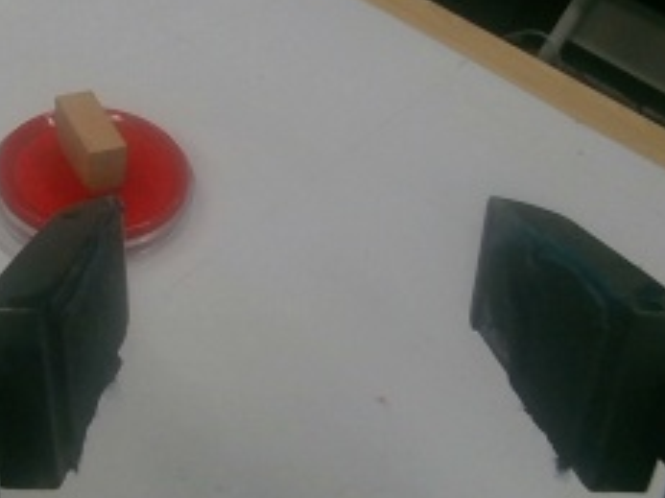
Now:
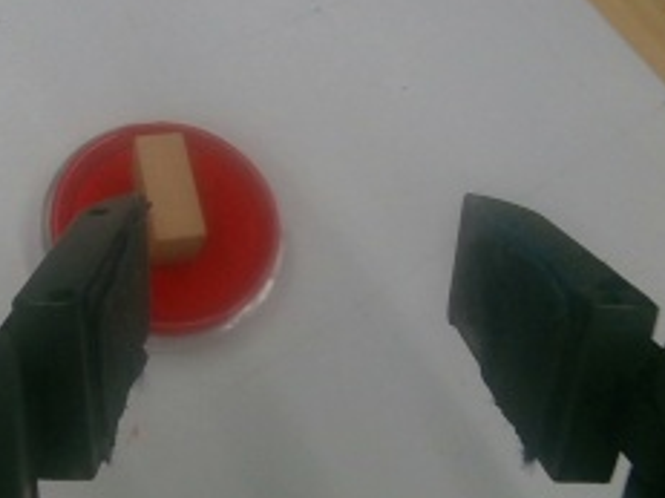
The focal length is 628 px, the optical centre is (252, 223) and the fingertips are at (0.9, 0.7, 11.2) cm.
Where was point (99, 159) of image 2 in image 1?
[27, 137]
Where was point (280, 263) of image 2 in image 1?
[194, 200]
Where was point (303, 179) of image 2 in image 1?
[200, 143]
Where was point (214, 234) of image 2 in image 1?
[134, 164]
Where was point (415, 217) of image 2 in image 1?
[300, 160]
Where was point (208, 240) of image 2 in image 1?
[130, 165]
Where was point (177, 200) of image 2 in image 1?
[99, 128]
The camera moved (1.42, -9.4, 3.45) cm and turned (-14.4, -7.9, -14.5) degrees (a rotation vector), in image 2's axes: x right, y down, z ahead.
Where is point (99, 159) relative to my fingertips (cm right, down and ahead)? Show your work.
Same point in image 1: (27, 137)
Lens distortion: small
Without the rotation = (27, 137) rotated by (14.4, 7.9, 14.5) degrees = (156, -72)
Shift in y = -72 - 159 = -231 px
Pixels from centre = -72 - 223 = -295 px
Depth = (focal length * move down - pixels from centre * move ahead) / shift = (628 * (-9.4) - (-295) * 3.45) / (-231) = (-5903.2 - (-1017.75)) / (-231) = -4885.45 / (-231) = 21.1 cm
Right of the camera = (x - centre x) * depth / focal length = (99 - 252) * 21.1 / 628 = -5.1 cm
Down from the camera = (y - centre y) * depth / focal length = (159 - 223) * 21.1 / 628 = -2.2 cm
From the fingertips = (right, down, depth) - fingertips = (-5.1, -2.2, 21.1) - (0.9, 0.7, 11.2) = (-6.0, -2.9, 9.9) cm
Between the fingers? no
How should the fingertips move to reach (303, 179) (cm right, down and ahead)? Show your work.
Same point in image 1: (200, 143)
Lens distortion: small
Without the rotation = (200, 143) rotated by (14.4, 7.9, 14.5) degrees = (330, -25)
Shift in y = -25 - 179 = -204 px
Pixels from centre = -25 - 223 = -248 px
Depth = (focal length * move down - pixels from centre * move ahead) / shift = (628 * (-9.4) - (-248) * 3.45) / (-204) = (-5903.2 - (-855.6)) / (-204) = -5047.6 / (-204) = 24.7 cm
Right of the camera = (x - centre x) * depth / focal length = (303 - 252) * 24.7 / 628 = 2.0 cm
Down from the camera = (y - centre y) * depth / focal length = (179 - 223) * 24.7 / 628 = -1.7 cm
From the fingertips = (right, down, depth) - fingertips = (2.0, -1.7, 24.7) - (0.9, 0.7, 11.2) = (1.1, -2.4, 13.5) cm
Between the fingers? no
